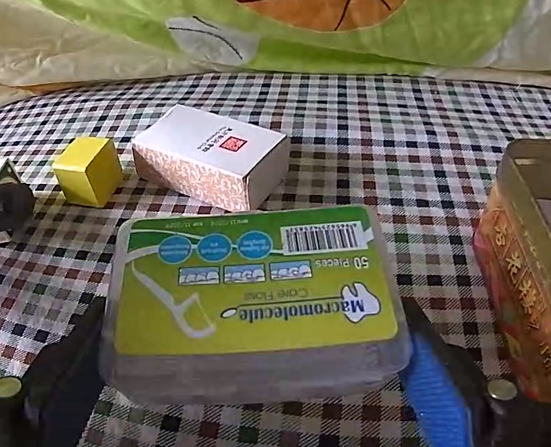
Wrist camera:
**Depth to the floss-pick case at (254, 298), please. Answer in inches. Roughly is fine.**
4 inches

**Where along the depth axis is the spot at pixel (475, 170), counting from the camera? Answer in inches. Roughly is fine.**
9 inches

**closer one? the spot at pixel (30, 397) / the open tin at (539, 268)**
The spot at pixel (30, 397)

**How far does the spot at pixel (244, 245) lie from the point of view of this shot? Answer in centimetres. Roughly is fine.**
11 centimetres

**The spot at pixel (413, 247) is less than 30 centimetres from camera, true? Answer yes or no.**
Yes

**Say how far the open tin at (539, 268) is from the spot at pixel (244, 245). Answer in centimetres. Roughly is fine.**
10 centimetres

